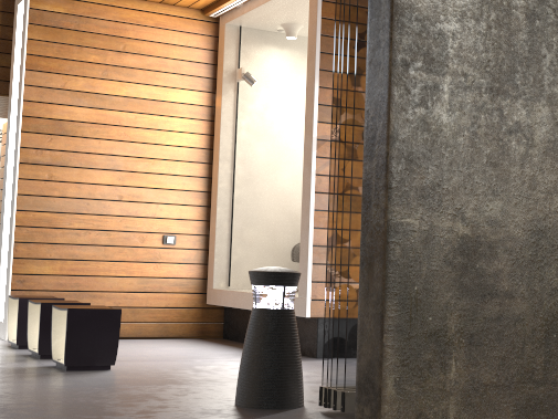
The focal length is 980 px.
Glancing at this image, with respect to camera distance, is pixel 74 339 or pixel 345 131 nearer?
pixel 345 131

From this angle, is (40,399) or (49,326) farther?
(49,326)

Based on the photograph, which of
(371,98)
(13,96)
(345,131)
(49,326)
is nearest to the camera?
(371,98)

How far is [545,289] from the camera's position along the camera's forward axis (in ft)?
10.1

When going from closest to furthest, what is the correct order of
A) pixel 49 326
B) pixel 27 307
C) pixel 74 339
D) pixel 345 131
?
pixel 345 131, pixel 74 339, pixel 49 326, pixel 27 307

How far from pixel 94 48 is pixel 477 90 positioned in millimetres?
6311

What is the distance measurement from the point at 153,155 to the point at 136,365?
8.99ft

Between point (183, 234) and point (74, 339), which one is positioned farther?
point (183, 234)

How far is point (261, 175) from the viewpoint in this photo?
9227 millimetres

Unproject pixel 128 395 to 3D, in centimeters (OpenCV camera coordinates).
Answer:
(-78, 97, 524)

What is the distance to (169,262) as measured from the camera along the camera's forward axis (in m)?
9.00

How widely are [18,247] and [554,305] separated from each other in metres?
6.17

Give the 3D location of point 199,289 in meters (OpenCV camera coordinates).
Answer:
(-0.73, 0.73, 9.12)

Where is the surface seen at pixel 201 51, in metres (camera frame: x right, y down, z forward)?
(-0.72, -1.48, 9.21)

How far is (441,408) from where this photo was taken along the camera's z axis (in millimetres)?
2892

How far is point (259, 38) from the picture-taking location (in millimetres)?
9263

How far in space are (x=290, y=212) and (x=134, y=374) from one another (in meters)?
3.45

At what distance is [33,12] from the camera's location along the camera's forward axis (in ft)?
28.1

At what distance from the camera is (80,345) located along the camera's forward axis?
6.26 m

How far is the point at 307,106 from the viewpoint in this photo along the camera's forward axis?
748 centimetres

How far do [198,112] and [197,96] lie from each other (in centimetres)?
14

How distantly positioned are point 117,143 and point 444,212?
246 inches

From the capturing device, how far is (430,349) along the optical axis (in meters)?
2.88
